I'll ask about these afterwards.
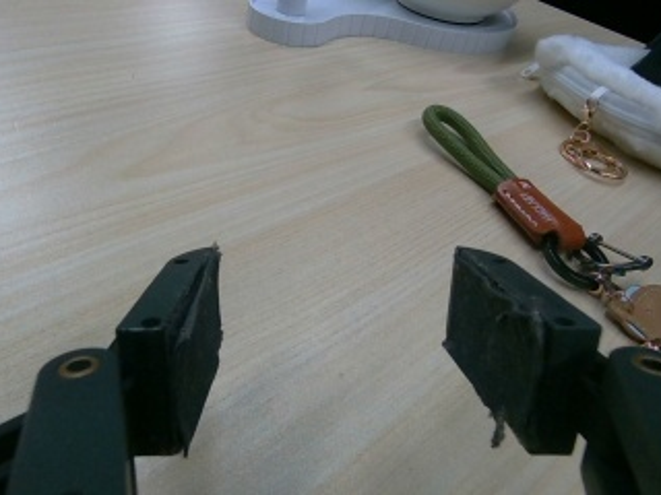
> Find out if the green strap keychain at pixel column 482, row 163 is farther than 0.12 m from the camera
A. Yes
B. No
A
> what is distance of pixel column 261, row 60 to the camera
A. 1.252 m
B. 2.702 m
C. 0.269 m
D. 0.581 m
C
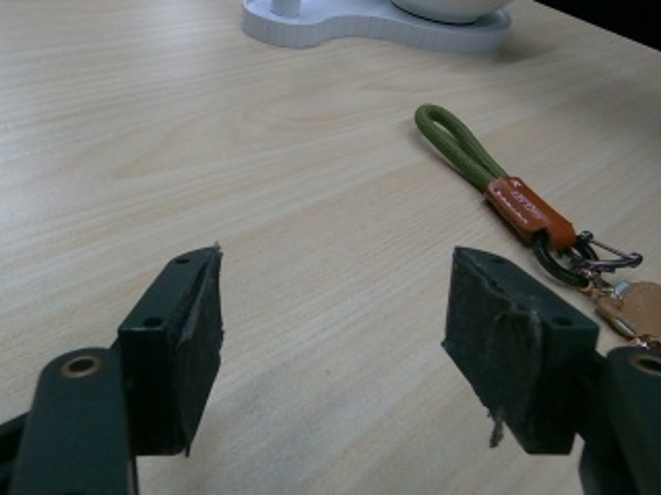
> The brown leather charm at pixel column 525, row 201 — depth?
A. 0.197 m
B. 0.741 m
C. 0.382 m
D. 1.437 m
A
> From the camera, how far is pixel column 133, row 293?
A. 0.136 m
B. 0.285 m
A
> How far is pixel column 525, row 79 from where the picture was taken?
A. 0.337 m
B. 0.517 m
A
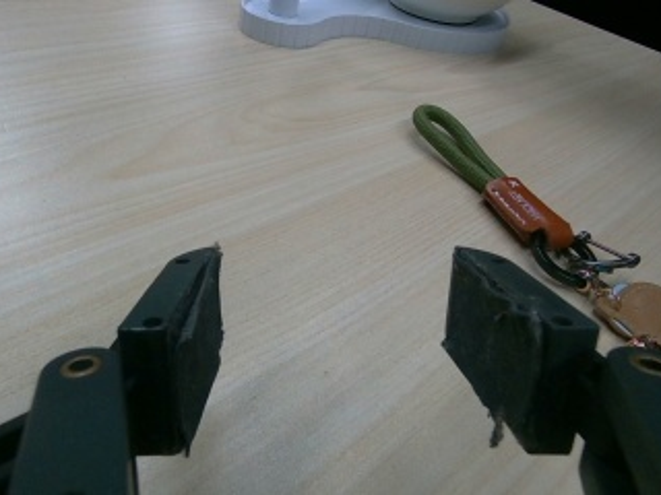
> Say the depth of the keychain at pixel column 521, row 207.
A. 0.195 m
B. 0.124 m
A
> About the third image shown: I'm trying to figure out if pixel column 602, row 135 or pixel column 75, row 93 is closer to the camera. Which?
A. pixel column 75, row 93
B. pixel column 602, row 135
A
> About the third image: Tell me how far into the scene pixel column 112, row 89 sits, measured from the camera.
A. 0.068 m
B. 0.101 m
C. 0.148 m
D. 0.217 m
D
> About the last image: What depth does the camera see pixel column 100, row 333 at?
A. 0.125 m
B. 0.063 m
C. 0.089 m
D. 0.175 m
A
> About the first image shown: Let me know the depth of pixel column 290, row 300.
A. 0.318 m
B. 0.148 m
B
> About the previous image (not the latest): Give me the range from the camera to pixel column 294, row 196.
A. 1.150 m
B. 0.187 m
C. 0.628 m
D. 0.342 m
B
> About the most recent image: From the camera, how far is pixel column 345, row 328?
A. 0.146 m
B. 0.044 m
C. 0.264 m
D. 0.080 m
A
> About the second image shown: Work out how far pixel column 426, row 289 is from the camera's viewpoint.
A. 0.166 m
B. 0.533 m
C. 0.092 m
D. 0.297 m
A
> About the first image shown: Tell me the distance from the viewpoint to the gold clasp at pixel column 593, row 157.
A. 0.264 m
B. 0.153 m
A
